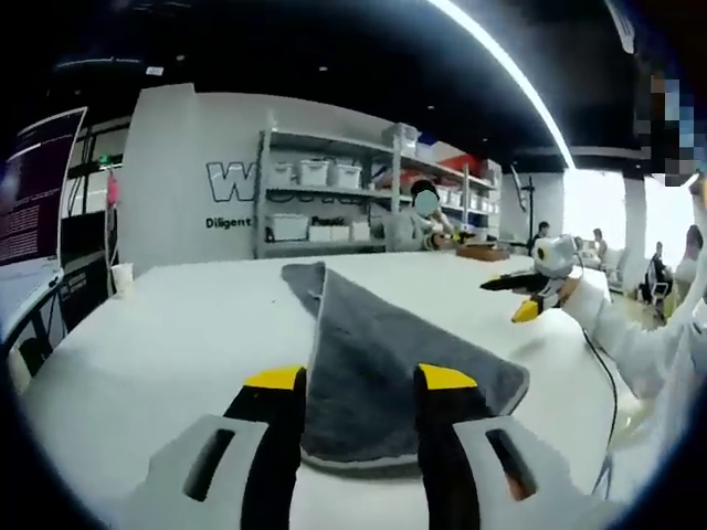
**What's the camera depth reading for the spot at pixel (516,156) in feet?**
13.0

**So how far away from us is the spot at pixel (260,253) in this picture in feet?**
6.7

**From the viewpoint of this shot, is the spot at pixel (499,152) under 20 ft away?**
Yes

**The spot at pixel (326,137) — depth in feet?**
7.0

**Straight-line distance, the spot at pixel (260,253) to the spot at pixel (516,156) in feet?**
17.8

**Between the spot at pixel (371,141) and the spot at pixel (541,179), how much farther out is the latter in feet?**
3.8

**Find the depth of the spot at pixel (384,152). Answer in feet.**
8.5

